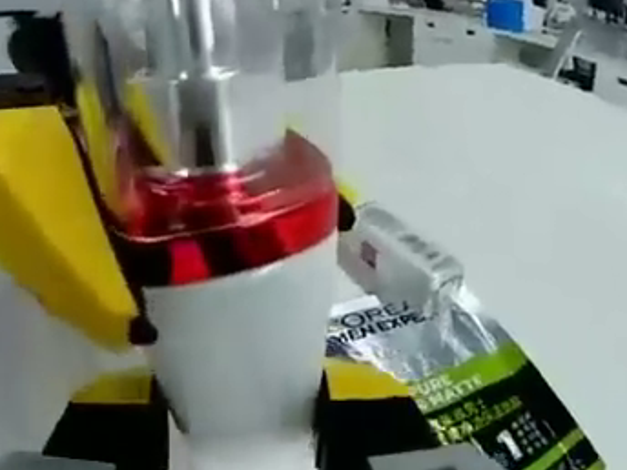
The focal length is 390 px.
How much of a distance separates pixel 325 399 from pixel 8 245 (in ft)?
0.252

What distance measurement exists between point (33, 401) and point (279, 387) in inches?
5.78

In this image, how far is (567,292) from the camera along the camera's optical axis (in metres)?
0.212

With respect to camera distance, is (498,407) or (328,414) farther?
(498,407)

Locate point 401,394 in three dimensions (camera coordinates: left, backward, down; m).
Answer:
(-0.023, -0.090, 0.040)

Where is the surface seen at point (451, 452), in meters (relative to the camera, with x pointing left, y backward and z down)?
(-0.030, -0.066, 0.044)

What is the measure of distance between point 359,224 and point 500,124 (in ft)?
1.181

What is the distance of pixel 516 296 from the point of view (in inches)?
8.36

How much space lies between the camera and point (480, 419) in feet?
0.471

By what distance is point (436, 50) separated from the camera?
2.484m

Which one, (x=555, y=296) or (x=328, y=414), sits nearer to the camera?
(x=328, y=414)

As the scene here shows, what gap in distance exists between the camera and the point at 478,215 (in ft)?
0.932

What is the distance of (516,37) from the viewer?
1.995 meters

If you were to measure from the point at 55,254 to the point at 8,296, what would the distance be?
0.733 feet

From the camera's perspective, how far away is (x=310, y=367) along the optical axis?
82mm

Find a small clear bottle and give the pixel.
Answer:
(403, 248)

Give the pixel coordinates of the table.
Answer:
(576, 197)

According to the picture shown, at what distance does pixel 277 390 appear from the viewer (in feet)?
0.255

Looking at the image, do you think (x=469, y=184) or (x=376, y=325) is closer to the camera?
(x=376, y=325)
